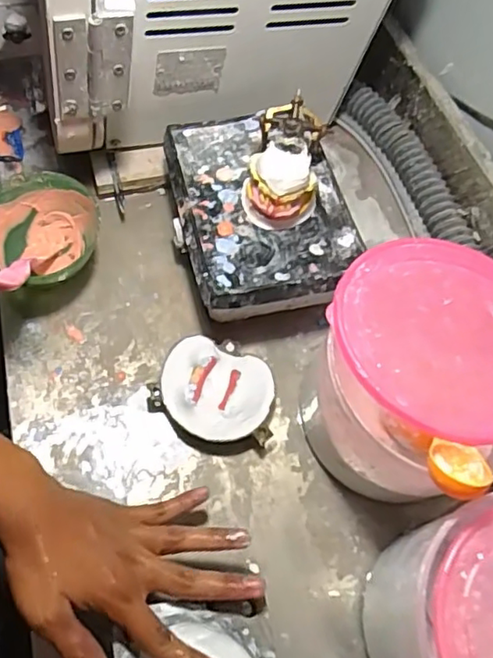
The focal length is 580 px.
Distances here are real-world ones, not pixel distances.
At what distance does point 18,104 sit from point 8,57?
0.276 ft

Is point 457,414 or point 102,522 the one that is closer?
point 457,414

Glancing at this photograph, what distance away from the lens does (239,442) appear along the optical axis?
0.549m

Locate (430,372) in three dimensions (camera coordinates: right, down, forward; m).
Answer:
(0.124, 0.025, 0.434)

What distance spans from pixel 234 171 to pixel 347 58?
0.175 meters

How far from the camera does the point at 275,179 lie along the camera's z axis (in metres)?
0.510

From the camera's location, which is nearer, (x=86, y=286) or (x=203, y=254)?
(x=203, y=254)

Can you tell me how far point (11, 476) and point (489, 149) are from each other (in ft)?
1.761

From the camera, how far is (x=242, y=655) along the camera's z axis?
1.553 feet

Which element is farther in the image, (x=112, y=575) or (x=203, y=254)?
(x=203, y=254)

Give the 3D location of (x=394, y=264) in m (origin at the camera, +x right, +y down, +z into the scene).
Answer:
(0.113, -0.054, 0.472)

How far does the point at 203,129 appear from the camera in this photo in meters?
0.590

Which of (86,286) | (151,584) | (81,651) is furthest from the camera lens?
(86,286)

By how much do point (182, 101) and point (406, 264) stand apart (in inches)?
11.41

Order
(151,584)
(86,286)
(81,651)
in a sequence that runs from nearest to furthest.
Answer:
1. (81,651)
2. (151,584)
3. (86,286)

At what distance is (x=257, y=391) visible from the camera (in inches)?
22.05

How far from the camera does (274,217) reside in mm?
538

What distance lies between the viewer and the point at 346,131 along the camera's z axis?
71.7 centimetres

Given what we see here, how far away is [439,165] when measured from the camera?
2.146 ft

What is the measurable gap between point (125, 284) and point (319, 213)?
215 millimetres

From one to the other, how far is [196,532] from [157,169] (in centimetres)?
37.3

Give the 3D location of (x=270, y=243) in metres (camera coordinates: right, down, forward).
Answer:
(0.021, -0.083, 0.551)

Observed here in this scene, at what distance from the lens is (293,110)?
1.773 ft
